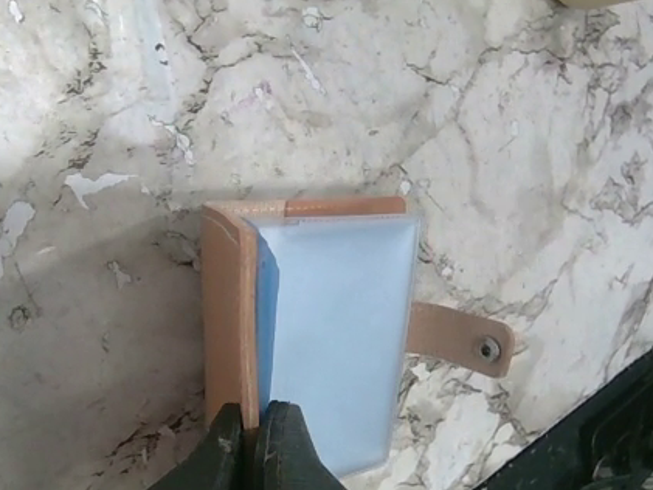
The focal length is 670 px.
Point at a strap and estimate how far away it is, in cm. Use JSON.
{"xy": [455, 337], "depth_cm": 23.9}
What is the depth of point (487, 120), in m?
0.294
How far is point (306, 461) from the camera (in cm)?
10.6
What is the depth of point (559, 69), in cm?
32.7
